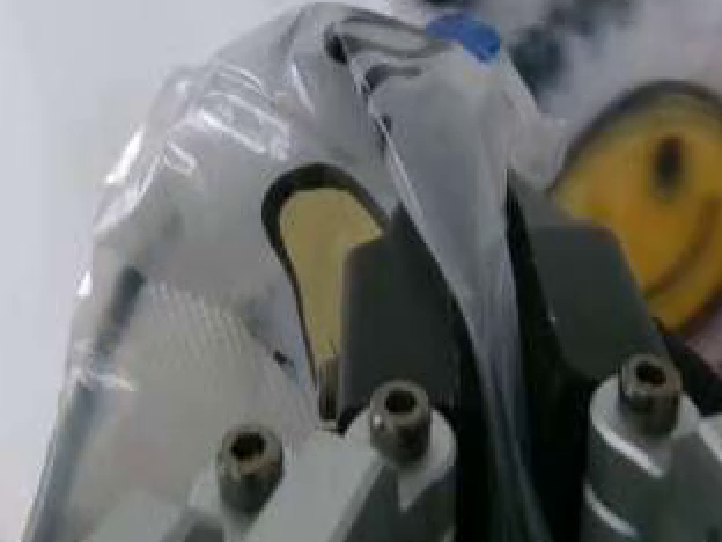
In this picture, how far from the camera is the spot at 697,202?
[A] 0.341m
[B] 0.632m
[A] 0.341m
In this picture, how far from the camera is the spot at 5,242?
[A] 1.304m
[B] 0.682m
[B] 0.682m
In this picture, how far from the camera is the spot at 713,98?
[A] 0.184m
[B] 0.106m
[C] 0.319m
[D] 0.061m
[C] 0.319m
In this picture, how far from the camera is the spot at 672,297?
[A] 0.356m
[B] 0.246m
[A] 0.356m
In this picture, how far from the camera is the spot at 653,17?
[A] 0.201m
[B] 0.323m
[B] 0.323m
